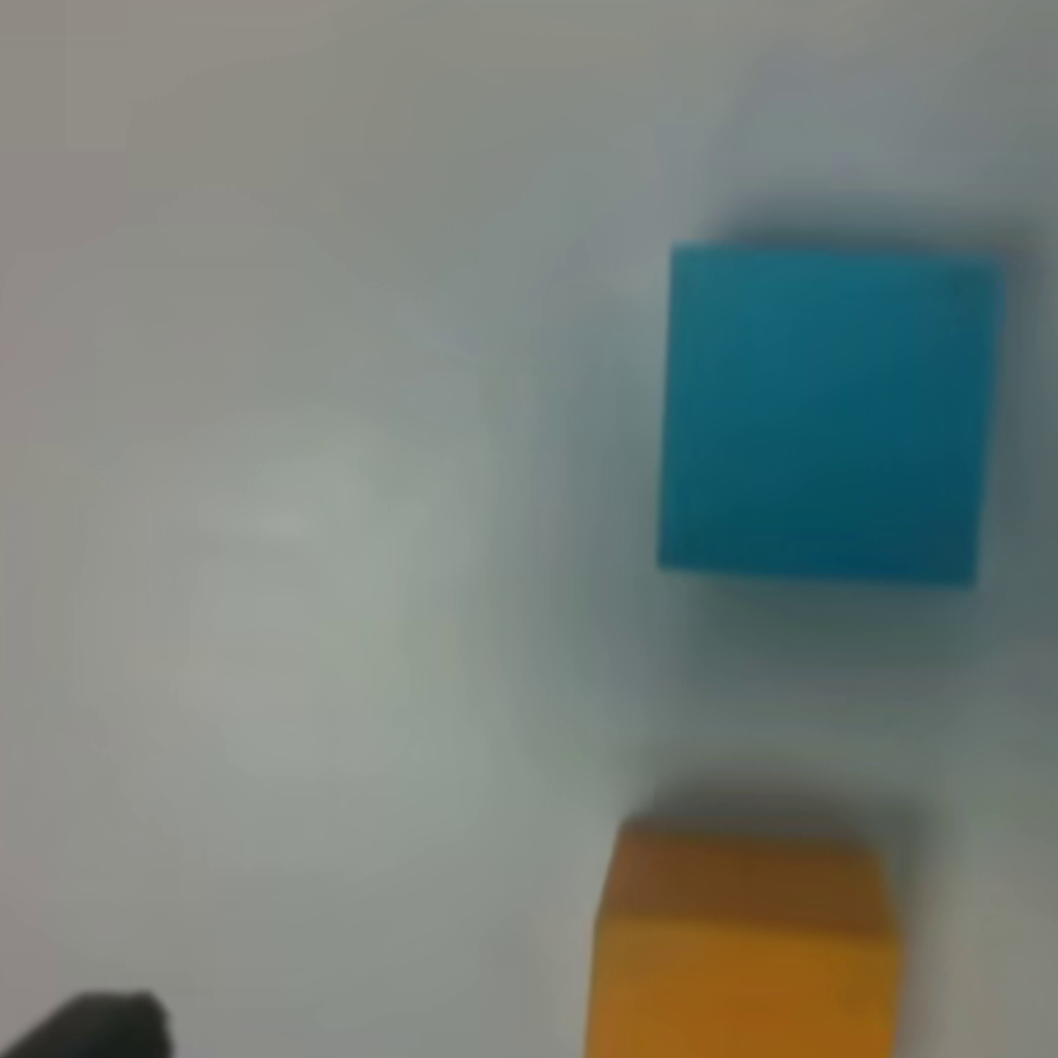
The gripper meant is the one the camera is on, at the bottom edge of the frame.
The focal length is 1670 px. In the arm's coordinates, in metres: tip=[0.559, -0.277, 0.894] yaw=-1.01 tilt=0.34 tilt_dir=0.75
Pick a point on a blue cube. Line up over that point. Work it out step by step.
Blue cube: pixel (825, 408)
Where the gripper would land: (701, 798)
Error right in the picture ≈ 0.014 m
Error up in the picture ≈ 0.052 m
Picture right, in the arm's axes = (cos(yaw), sin(yaw)) = (cos(-1.01), sin(-1.01)) = (0.532, -0.847)
Picture up, in the arm's axes = (-sin(yaw), cos(yaw)) = (0.847, 0.532)
Move = error right * picture right + error up * picture up = 0.014 * (0.532, -0.847) + 0.052 * (0.847, 0.532) = (0.051, 0.016) m
New position = tip + move = (0.559, -0.277) + (0.051, 0.016) = (0.610, -0.261) m
Length of the move = sqrt(0.051^2 + 0.016^2) = 0.053 m
Lined up already (within 0.02 m)? 0.053 >= 0.02, so no
